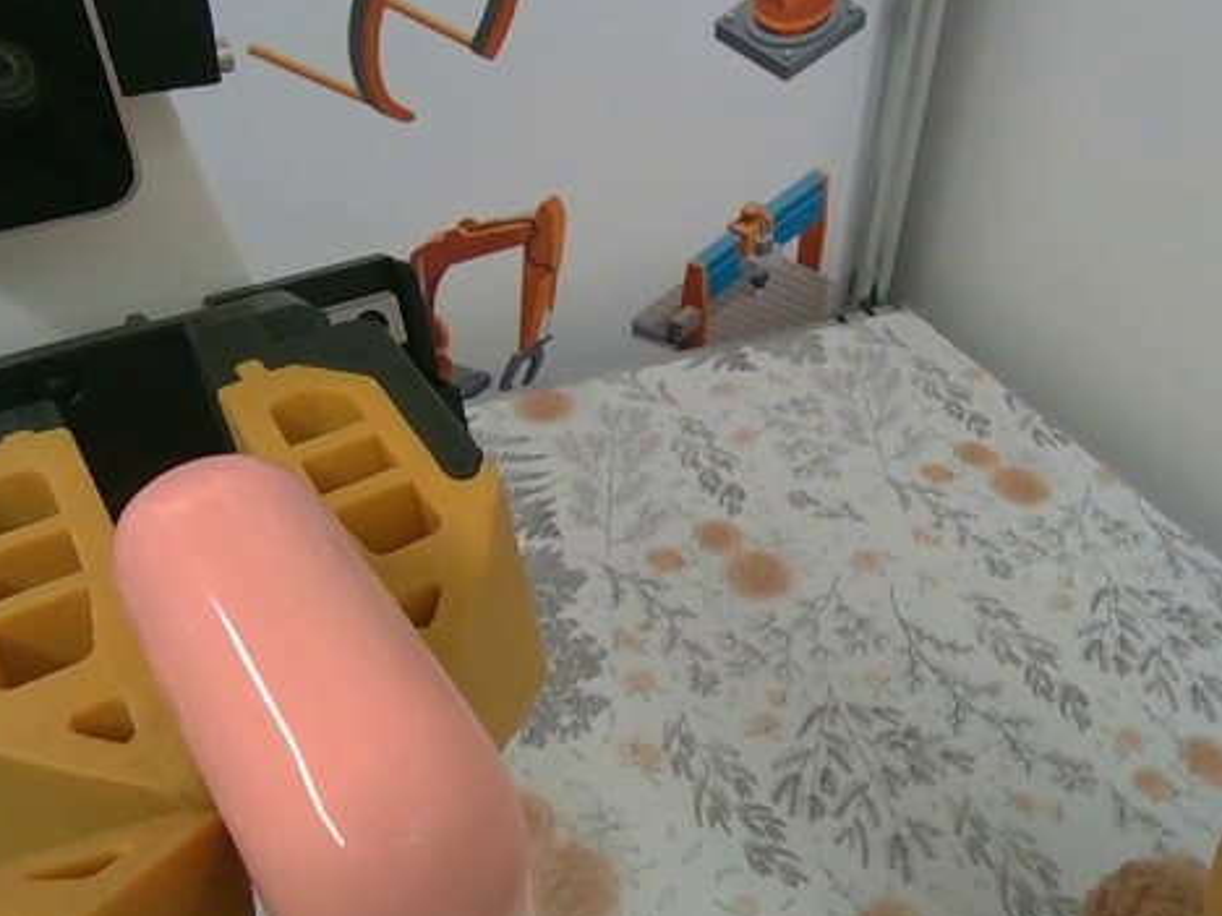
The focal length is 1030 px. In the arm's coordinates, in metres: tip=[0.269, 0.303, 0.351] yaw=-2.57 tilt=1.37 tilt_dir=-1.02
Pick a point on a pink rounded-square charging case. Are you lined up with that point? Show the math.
Pink rounded-square charging case: pixel (361, 786)
Spot straight below the gripper: below the image
Error right in the image ≈ -0.030 m
Error up in the image ≈ -0.003 m
Image right, in the arm's axes = (cos(yaw), sin(yaw)) = (cos(-2.57), sin(-2.57)) = (-0.841, -0.541)
Image up, in the arm's axes = (-sin(yaw), cos(yaw)) = (0.541, -0.841)
Move = error right * image right + error up * image up = -0.030 * (-0.841, -0.541) + (-0.003) * (0.541, -0.841) = (0.024, 0.019) m
Target = tip + move = (0.269, 0.303) + (0.024, 0.019) = (0.293, 0.322) m
Length of the move = sqrt(0.024^2 + 0.019^2) = 0.031 m
Lined up (within 0.02 m)? 0.031 >= 0.02, so no
